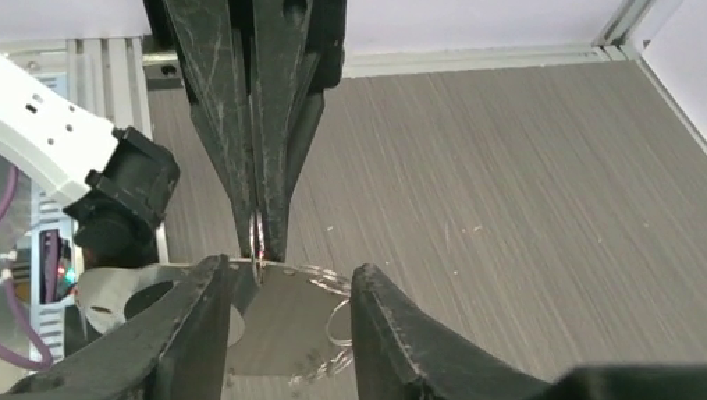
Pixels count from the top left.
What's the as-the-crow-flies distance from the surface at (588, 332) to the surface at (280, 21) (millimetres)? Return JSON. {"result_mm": 556}
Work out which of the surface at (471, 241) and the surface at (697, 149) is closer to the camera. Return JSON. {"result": "surface at (471, 241)"}
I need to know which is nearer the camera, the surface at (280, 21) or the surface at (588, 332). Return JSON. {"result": "surface at (280, 21)"}
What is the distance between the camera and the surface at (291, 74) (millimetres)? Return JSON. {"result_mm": 182}
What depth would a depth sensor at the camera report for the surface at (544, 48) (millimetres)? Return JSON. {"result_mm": 926}
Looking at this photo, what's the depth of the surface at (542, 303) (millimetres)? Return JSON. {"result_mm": 642}
